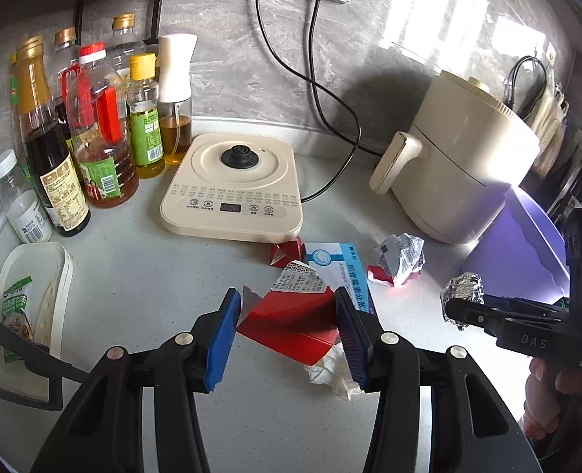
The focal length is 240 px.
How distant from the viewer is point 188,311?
0.21m

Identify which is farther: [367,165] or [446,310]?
[367,165]

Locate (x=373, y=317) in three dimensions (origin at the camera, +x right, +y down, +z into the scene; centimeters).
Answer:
(3.5, 3.4, 9.3)

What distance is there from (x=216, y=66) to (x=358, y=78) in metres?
0.25

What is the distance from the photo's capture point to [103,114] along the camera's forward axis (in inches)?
7.09

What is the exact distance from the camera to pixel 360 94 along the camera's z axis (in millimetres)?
375

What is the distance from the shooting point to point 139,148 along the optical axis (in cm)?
27.5

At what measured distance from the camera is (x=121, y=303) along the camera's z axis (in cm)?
19.2

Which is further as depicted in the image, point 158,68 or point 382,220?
point 382,220

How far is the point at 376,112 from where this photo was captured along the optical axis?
40.7 centimetres

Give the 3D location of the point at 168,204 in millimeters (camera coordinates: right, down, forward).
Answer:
(-142, -37, 255)

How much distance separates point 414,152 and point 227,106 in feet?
1.04

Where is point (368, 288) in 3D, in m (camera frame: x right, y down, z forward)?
(0.083, 0.056, 0.246)

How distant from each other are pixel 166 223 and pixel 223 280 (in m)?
0.09

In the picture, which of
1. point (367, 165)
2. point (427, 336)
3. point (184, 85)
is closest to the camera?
point (427, 336)

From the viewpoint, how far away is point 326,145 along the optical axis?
43.8cm

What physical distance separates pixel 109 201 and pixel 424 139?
46.8 centimetres

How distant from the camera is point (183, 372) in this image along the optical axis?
60mm

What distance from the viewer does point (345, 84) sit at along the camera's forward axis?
360 millimetres

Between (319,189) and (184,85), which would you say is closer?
(184,85)

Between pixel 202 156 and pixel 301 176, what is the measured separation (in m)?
0.16

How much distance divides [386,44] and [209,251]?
1.438ft

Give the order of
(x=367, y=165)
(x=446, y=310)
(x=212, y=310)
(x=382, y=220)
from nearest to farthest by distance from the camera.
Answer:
(x=446, y=310)
(x=212, y=310)
(x=382, y=220)
(x=367, y=165)
